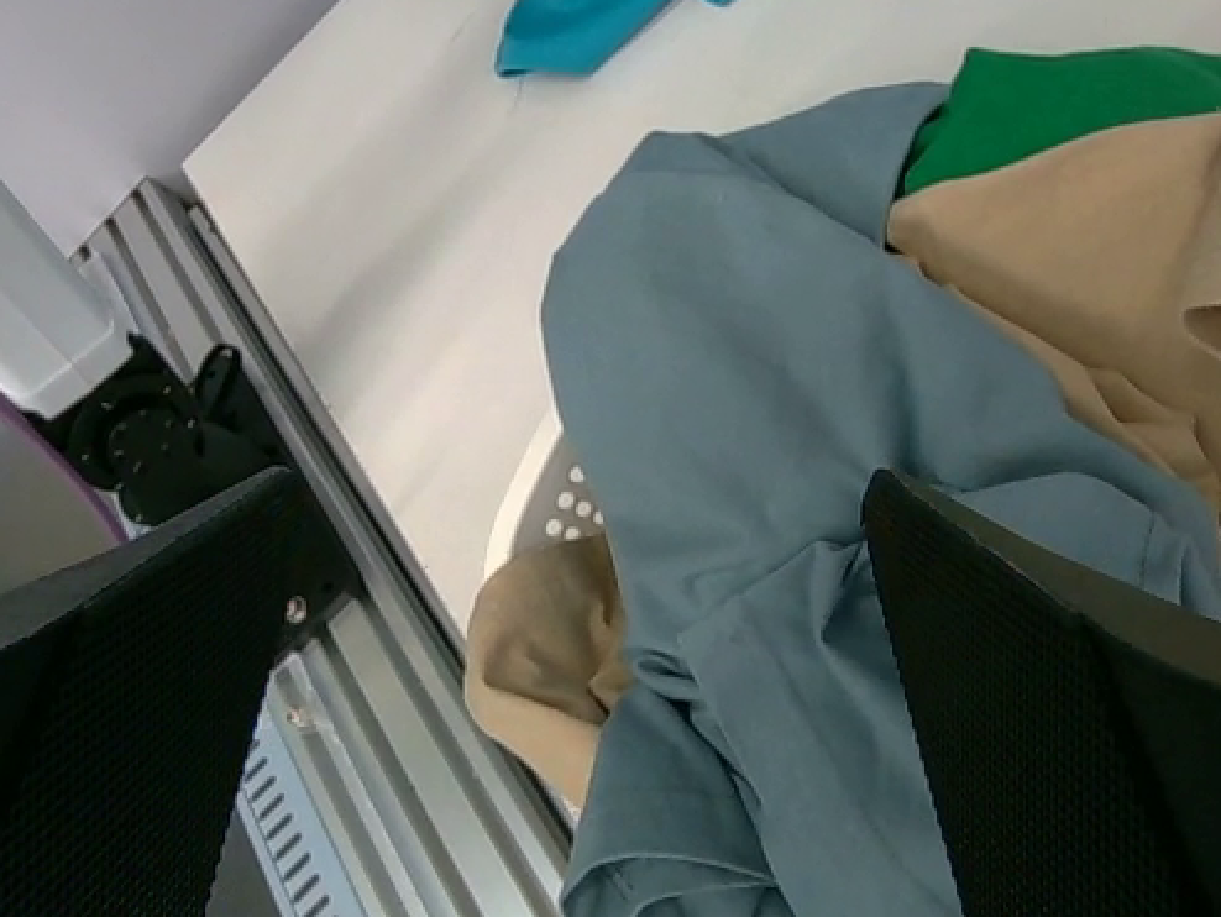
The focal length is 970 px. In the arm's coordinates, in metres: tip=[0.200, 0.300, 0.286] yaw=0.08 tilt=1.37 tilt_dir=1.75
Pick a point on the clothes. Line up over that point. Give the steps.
Clothes: pixel (782, 414)
Going straight down, the gripper lands at: (832, 647)
Offset right in the image ≈ -0.008 m
Offset up in the image ≈ 0.073 m
Image right, in the arm's axes = (cos(yaw), sin(yaw)) = (cos(0.08), sin(0.08)) = (0.997, 0.080)
Image up, in the arm's axes = (-sin(yaw), cos(yaw)) = (-0.080, 0.997)
Move = offset right * image right + offset up * image up = -0.008 * (0.997, 0.080) + 0.073 * (-0.080, 0.997) = (-0.014, 0.072) m
Target = tip + move = (0.200, 0.300) + (-0.014, 0.072) = (0.186, 0.372) m
Distance to move = sqrt((-0.014)^2 + 0.072^2) = 0.073 m
Lined up before the move (within 0.02 m)? 0.073 >= 0.02, so no
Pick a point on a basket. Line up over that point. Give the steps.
Basket: pixel (564, 502)
Going straight down, the gripper lands at: (832, 647)
Offset right in the image ≈ -0.110 m
Offset up in the image ≈ 0.074 m
Image right, in the arm's axes = (cos(yaw), sin(yaw)) = (cos(0.08), sin(0.08)) = (0.997, 0.080)
Image up, in the arm's axes = (-sin(yaw), cos(yaw)) = (-0.080, 0.997)
Move = offset right * image right + offset up * image up = -0.110 * (0.997, 0.080) + 0.074 * (-0.080, 0.997) = (-0.116, 0.065) m
Target = tip + move = (0.200, 0.300) + (-0.116, 0.065) = (0.084, 0.365) m
Distance to move = sqrt((-0.116)^2 + 0.065^2) = 0.133 m
Lined up before the move (within 0.02 m)? 0.133 >= 0.02, so no
